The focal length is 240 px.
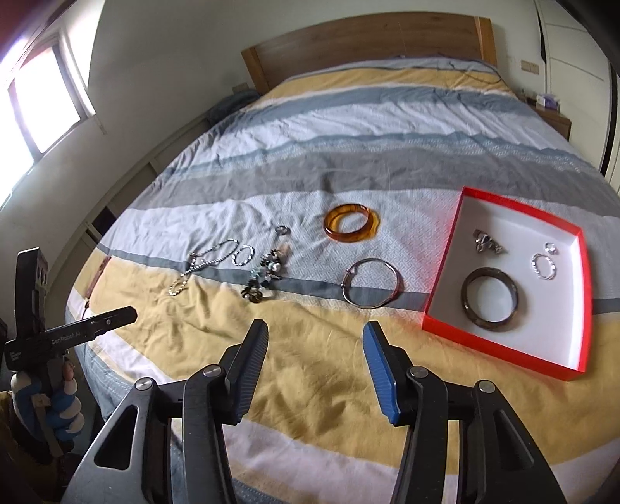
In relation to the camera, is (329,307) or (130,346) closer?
(329,307)

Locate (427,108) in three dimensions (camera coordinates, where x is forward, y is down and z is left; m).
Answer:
(0.593, -0.506, -0.362)

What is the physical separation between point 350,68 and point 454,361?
150.2cm

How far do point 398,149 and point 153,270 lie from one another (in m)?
0.579

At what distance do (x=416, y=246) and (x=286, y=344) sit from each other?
0.197 m

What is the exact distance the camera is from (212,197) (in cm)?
54.6

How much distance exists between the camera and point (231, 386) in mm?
67

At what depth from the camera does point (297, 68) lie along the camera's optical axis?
1331 millimetres

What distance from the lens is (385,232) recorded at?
31.7 centimetres

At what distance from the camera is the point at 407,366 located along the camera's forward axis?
78mm

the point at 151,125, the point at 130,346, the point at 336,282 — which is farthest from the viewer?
the point at 151,125

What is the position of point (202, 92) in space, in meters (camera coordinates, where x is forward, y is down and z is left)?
(1.515, -1.505, 0.987)

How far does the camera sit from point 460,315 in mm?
216

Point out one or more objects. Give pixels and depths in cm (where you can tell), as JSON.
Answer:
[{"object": "silver bangle", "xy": [371, 282]}, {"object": "tray", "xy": [496, 344], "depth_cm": 15.5}, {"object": "dark bangle", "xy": [489, 298]}]

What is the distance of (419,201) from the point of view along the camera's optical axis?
1.083ft

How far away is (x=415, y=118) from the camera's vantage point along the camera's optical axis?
0.545 meters

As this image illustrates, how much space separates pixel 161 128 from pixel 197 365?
1.830m

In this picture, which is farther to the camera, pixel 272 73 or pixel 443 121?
pixel 272 73
